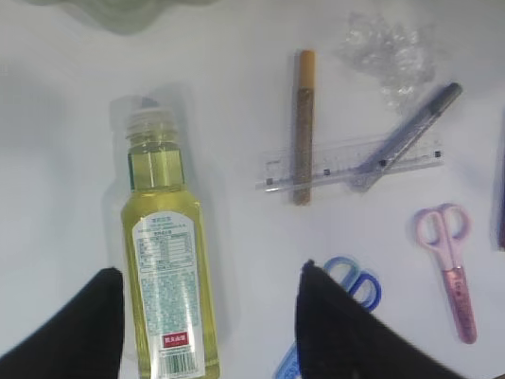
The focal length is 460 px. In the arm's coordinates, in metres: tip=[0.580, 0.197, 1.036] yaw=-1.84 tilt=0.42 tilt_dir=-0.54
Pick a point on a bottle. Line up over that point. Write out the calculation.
Bottle: at (169, 269)
Where the gripper would land: (172, 232)
Offset right in the picture ≈ -0.001 m
Offset up in the picture ≈ -0.025 m
Picture right, in the arm's axes = (cos(yaw), sin(yaw)) = (cos(-1.84), sin(-1.84)) = (-0.266, -0.964)
Picture up, in the arm's axes = (-sin(yaw), cos(yaw)) = (0.964, -0.266)
Move = offset right * picture right + offset up * picture up = -0.001 * (-0.266, -0.964) + (-0.025) * (0.964, -0.266) = (-0.024, 0.008) m
Goal = tip + move = (0.580, 0.197) + (-0.024, 0.008) = (0.556, 0.205) m
Length of the move = sqrt((-0.024)^2 + 0.008^2) = 0.025 m
Lined up before the move (within 0.02 m)? 0.025 >= 0.02, so no
